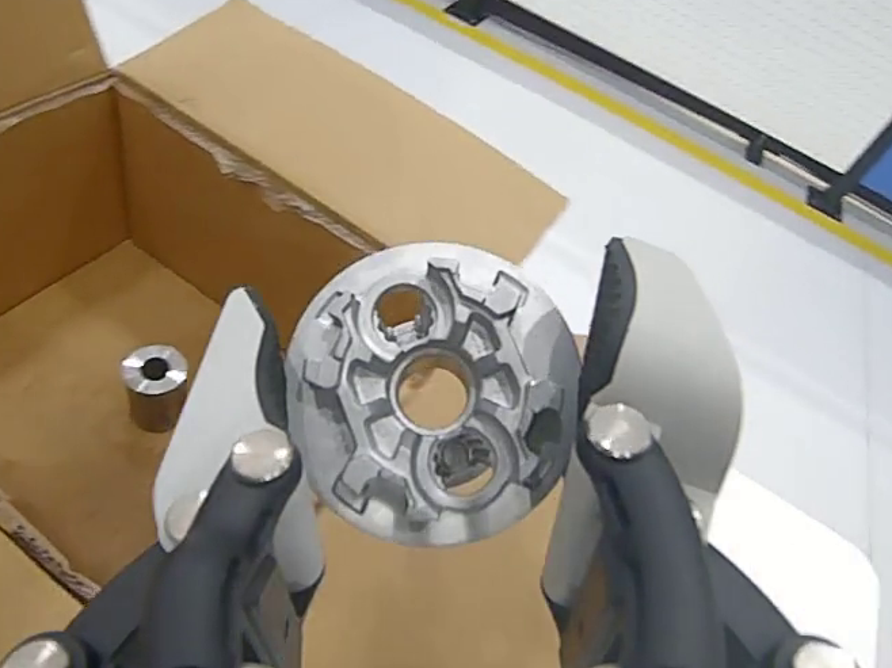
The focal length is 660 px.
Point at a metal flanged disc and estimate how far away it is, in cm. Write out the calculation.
Pixel: (392, 363)
Edges: (433, 244), (433, 544)
Apparent size = 544 - 244 = 300 px
Real size ≈ 5.3 cm
Distance = focal length * real size / apparent size = 660 * 5.3 / 300 = 11.7 cm
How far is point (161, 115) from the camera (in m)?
0.42
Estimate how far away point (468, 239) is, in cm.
39.7
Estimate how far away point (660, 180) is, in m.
2.00
